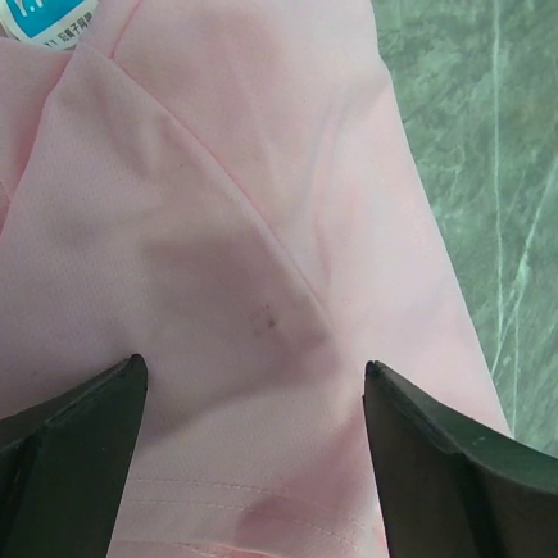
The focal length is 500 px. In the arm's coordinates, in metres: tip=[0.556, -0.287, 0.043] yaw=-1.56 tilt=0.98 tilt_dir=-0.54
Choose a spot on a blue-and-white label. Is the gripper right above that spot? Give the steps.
Blue-and-white label: pixel (54, 25)
Going straight down, the gripper lands at: (225, 363)
Error right in the image ≈ -0.049 m
Error up in the image ≈ 0.092 m
Image right, in the arm's axes = (cos(yaw), sin(yaw)) = (cos(-1.56), sin(-1.56)) = (0.011, -1.000)
Image up, in the arm's axes = (-sin(yaw), cos(yaw)) = (1.000, 0.011)
Move = error right × image right + error up × image up = -0.049 × (0.011, -1.000) + 0.092 × (1.000, 0.011) = (0.091, 0.050) m
Goal = tip + move = (0.556, -0.287) + (0.091, 0.050) = (0.647, -0.237) m
Distance to move = √(0.091² + 0.050²) = 0.104 m
Lined up (within 0.02 m)? 0.104 ≥ 0.02, so no
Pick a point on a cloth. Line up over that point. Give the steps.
Cloth: pixel (187, 191)
Going straight down, the gripper lands at: (225, 363)
Error right in the image ≈ -0.015 m
Error up in the image ≈ 0.052 m
Image right, in the arm's axes = (cos(yaw), sin(yaw)) = (cos(-1.56), sin(-1.56)) = (0.011, -1.000)
Image up, in the arm's axes = (-sin(yaw), cos(yaw)) = (1.000, 0.011)
Move = error right × image right + error up × image up = -0.015 × (0.011, -1.000) + 0.052 × (1.000, 0.011) = (0.052, 0.016) m
Goal = tip + move = (0.556, -0.287) + (0.052, 0.016) = (0.608, -0.271) m
Distance to move = √(0.052² + 0.016²) = 0.054 m
Lined up already (within 0.02 m)? 0.054 ≥ 0.02, so no
